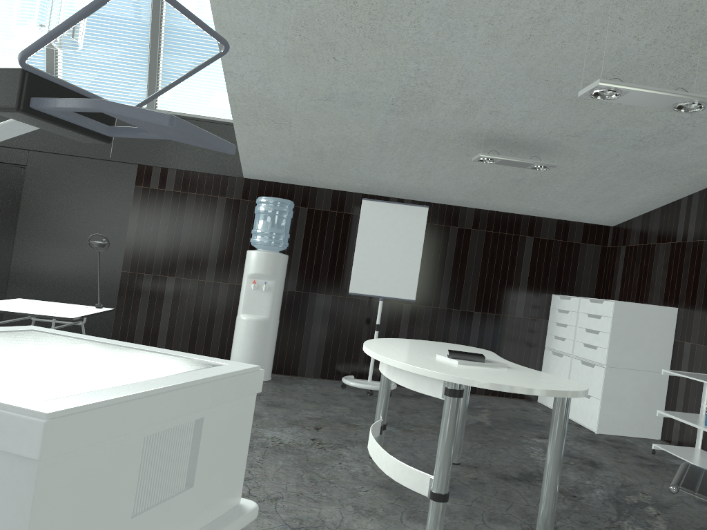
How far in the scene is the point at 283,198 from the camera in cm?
636

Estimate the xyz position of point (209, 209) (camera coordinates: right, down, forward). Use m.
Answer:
(-1.48, -0.57, 6.29)

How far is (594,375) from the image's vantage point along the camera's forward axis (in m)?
5.47

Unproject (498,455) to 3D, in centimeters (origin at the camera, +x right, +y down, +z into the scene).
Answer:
(101, 132, 424)

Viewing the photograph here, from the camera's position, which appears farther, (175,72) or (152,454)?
(175,72)

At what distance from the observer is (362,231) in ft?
19.9

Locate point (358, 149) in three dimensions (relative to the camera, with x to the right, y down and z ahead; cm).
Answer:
(4, -98, 520)

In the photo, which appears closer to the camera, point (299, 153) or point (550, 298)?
point (299, 153)

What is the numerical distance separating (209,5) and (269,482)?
4.74m

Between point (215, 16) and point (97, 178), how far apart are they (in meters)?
3.35

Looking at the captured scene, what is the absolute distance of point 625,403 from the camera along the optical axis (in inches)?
210

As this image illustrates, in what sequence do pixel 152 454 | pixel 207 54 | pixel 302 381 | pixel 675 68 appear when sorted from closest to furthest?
pixel 152 454 < pixel 207 54 < pixel 675 68 < pixel 302 381

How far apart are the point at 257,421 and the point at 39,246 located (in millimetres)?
3281

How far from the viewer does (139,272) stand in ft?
20.4

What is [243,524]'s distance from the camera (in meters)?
1.09

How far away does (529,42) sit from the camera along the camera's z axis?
11.0 feet

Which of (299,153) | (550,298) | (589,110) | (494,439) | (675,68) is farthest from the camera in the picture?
(550,298)

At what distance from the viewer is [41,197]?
6.14 meters

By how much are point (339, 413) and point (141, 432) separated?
13.9 feet

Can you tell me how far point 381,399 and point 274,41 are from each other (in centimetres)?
226

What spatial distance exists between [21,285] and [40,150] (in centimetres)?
137

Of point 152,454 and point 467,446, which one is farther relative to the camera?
point 467,446

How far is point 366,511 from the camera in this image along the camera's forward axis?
296 centimetres
